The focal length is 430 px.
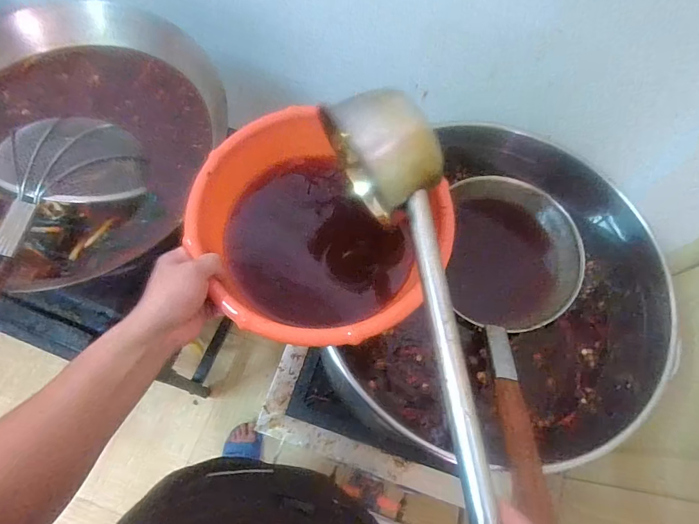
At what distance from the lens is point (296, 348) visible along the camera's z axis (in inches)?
43.41

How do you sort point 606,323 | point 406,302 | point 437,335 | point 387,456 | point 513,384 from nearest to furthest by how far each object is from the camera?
point 437,335 < point 406,302 < point 513,384 < point 606,323 < point 387,456

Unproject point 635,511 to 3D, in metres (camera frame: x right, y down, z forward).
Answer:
(0.701, 0.613, 1.065)

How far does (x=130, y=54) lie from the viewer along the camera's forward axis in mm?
843

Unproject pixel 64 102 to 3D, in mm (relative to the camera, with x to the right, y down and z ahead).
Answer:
(-548, -307, 809)

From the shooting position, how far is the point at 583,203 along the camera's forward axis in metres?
0.764

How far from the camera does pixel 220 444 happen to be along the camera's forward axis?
4.649 feet

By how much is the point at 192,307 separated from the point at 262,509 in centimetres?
20.1

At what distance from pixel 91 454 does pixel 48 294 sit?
0.625 m

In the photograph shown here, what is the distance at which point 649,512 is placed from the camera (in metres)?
1.026

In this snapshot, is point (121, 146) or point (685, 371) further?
point (685, 371)

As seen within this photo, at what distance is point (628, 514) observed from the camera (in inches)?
42.39

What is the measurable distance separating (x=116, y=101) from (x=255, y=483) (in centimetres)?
76.7

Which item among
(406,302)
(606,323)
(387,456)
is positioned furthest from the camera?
(387,456)

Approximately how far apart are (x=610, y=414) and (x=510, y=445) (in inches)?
9.86

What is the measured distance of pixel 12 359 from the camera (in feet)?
4.994

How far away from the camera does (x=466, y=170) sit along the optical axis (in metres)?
0.816

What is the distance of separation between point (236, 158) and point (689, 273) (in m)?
1.199

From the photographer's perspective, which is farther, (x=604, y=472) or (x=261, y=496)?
(x=604, y=472)

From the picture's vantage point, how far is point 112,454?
1338 mm

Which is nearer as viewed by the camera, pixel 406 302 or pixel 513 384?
pixel 406 302

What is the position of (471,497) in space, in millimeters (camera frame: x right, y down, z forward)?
(97, 189, 345)

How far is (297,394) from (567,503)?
0.880 meters
